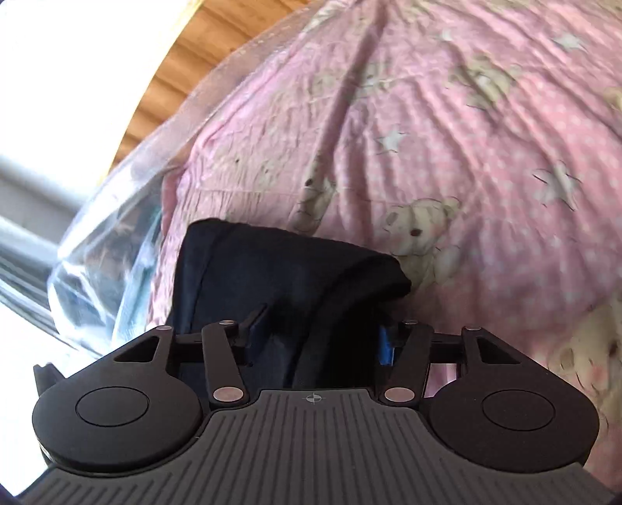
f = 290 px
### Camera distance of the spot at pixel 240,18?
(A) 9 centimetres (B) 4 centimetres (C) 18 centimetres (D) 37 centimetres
(D) 37 centimetres

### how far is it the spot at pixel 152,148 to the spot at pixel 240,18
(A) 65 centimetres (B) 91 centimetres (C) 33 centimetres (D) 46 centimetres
(C) 33 centimetres

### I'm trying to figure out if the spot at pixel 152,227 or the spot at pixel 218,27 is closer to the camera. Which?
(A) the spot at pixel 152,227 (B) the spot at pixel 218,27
(B) the spot at pixel 218,27

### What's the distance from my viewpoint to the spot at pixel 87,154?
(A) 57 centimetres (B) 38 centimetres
(A) 57 centimetres

